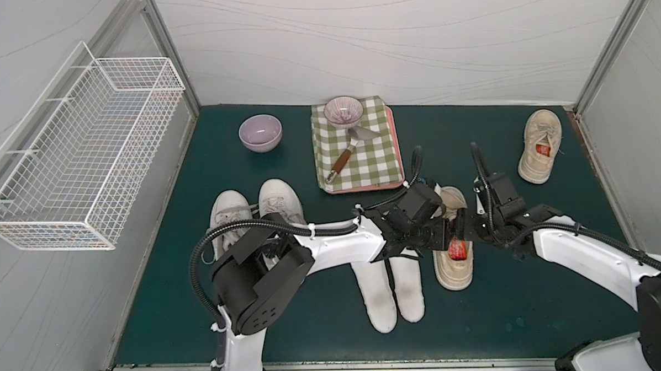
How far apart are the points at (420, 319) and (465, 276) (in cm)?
12.9
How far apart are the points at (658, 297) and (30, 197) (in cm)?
86.8
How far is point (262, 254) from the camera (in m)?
0.55
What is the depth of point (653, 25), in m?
0.95
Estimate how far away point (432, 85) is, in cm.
122.7
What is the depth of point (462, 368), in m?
0.80
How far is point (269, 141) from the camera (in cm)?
107.7
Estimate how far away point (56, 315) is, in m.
0.71
